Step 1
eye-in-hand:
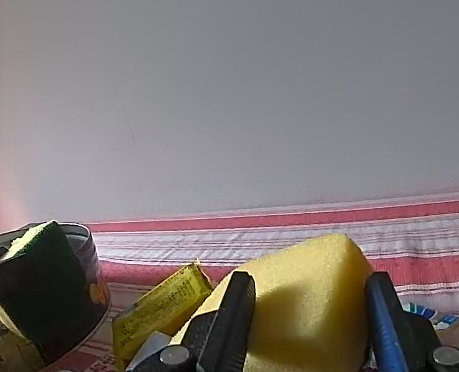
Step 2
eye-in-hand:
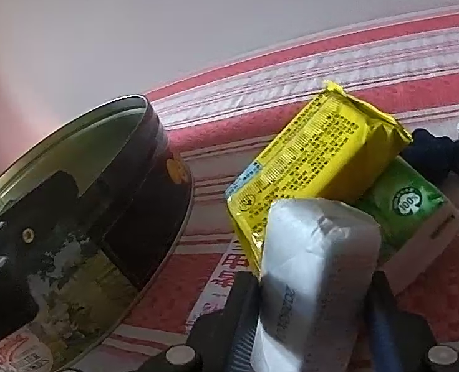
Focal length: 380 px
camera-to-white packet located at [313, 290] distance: 97mm
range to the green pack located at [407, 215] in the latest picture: 119mm
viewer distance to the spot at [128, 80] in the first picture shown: 639mm
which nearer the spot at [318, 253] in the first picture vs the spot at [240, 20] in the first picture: the spot at [318, 253] in the first picture
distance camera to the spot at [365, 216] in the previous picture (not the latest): 458mm
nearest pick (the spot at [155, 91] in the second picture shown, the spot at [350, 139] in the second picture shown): the spot at [350, 139] in the second picture shown
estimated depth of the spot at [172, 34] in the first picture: 591mm
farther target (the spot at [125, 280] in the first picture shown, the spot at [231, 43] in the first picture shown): the spot at [231, 43] in the first picture shown
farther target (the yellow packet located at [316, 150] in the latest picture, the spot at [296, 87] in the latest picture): the spot at [296, 87] in the latest picture
